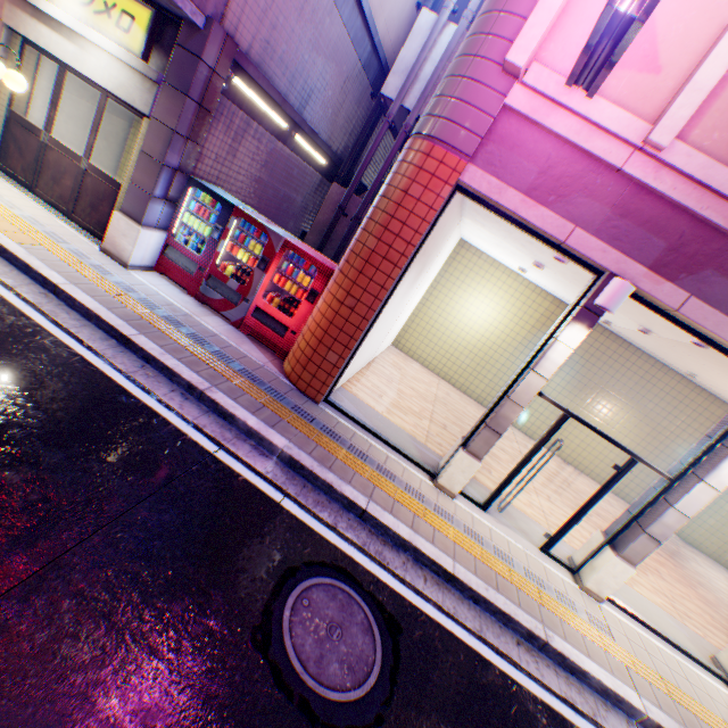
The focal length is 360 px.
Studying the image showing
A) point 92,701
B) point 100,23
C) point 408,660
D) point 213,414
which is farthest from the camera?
point 100,23

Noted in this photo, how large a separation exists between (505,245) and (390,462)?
5.98 m

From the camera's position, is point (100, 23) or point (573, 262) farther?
point (100, 23)

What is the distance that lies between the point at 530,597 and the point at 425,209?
5.77 m

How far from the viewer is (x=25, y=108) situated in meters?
7.42

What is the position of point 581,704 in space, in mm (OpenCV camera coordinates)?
(2548, 3985, 4258)

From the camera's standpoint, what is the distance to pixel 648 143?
176 inches

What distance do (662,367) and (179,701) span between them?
564 inches

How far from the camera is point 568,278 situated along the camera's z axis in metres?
7.99

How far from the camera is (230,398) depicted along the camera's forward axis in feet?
17.3

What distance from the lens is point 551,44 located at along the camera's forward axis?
4699 mm

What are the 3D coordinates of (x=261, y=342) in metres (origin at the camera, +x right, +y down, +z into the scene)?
(-2.11, -0.43, 7.46)

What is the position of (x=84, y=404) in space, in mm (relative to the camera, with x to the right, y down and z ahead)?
(-3120, 451, 4066)

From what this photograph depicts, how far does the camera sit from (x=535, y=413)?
42.2 feet

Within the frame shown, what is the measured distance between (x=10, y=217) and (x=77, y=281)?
6.72ft

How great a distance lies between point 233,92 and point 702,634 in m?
13.8

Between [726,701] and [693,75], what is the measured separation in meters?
8.76

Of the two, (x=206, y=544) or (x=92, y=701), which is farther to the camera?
(x=206, y=544)

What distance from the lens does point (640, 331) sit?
8336mm

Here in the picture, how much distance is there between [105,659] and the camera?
2.42m

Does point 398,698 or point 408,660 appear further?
point 408,660

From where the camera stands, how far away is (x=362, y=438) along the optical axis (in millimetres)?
6367

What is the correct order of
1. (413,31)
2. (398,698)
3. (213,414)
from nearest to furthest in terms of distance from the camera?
(398,698) < (213,414) < (413,31)
